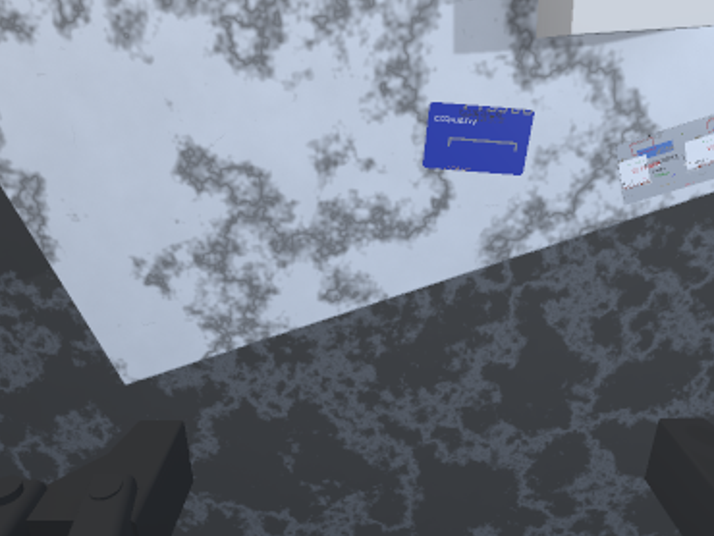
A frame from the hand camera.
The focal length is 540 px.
I want to know how far the card seen at (x=477, y=137) is from the camera. (in centimeters) No need to be exact. 45
How far does pixel (x=149, y=95) lie from the point of view of this shot? (in centimeters) No need to be exact. 44
What's the depth to pixel (x=207, y=384)? (in centimeters) No need to be exact. 138
